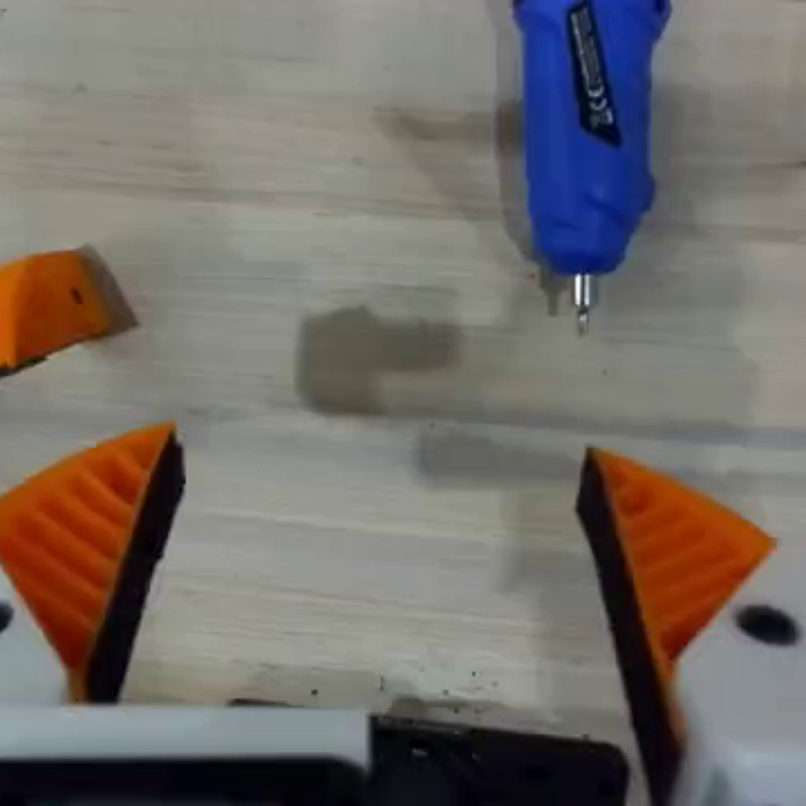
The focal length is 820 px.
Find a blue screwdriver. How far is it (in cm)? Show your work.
Pixel: (587, 36)
Opposite edges: (527, 166), (648, 166)
Size in pixels = 648 - 527 = 121 px
True size ≈ 4.4 cm
Depth = focal length * true size / size in pixels = 820 * 4.4 / 121 = 29.8 cm
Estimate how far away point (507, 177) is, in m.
0.343
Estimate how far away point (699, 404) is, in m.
0.358
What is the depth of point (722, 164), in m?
0.334
